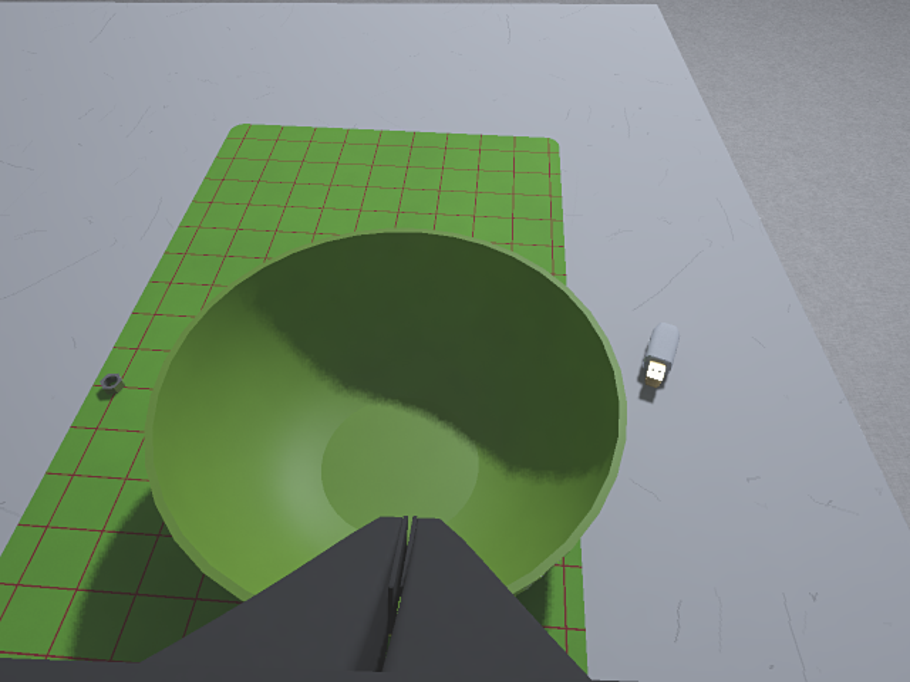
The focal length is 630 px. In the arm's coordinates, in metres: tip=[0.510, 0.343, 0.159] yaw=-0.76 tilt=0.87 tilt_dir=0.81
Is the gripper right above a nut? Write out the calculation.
Nut: pixel (111, 380)
Going straight down, the gripper lands at: (421, 622)
Gap right in the image ≈ -0.175 m
Gap up in the image ≈ 0.135 m
Image right, in the arm's axes = (cos(yaw), sin(yaw)) = (cos(-0.76), sin(-0.76)) = (0.725, -0.689)
Image up, in the arm's axes = (-sin(yaw), cos(yaw)) = (0.689, 0.725)
Move = gap right × image right + gap up × image up = -0.175 × (0.725, -0.689) + 0.135 × (0.689, 0.725) = (-0.034, 0.218) m
New position = tip + move = (0.510, 0.343) + (-0.034, 0.218) = (0.476, 0.561) m
Length of the move = √((-0.034)² + 0.218²) = 0.221 m
Lined up (within 0.02 m)? 0.221 ≥ 0.02, so no
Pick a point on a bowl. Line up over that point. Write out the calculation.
Bowl: pixel (386, 408)
Going straight down, the gripper lands at: (421, 622)
Gap right in the image ≈ -0.027 m
Gap up in the image ≈ 0.120 m
Image right, in the arm's axes = (cos(yaw), sin(yaw)) = (cos(-0.76), sin(-0.76)) = (0.725, -0.689)
Image up, in the arm's axes = (-sin(yaw), cos(yaw)) = (0.689, 0.725)
Move = gap right × image right + gap up × image up = -0.027 × (0.725, -0.689) + 0.120 × (0.689, 0.725) = (0.063, 0.106) m
New position = tip + move = (0.510, 0.343) + (0.063, 0.106) = (0.573, 0.449) m
Length of the move = √(0.063² + 0.106²) = 0.123 m
Lined up already (within 0.02 m)? 0.123 ≥ 0.02, so no
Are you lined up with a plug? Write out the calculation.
Plug: pixel (660, 353)
Going straight down, the gripper lands at: (421, 622)
Gap right in the image ≈ 0.116 m
Gap up in the image ≈ 0.155 m
Image right, in the arm's axes = (cos(yaw), sin(yaw)) = (cos(-0.76), sin(-0.76)) = (0.725, -0.689)
Image up, in the arm's axes = (-sin(yaw), cos(yaw)) = (0.689, 0.725)
Move = gap right × image right + gap up × image up = 0.116 × (0.725, -0.689) + 0.155 × (0.689, 0.725) = (0.191, 0.032) m
New position = tip + move = (0.510, 0.343) + (0.191, 0.032) = (0.701, 0.375) m
Length of the move = √(0.191² + 0.032²) = 0.194 m
Lined up (within 0.02 m)? 0.194 ≥ 0.02, so no
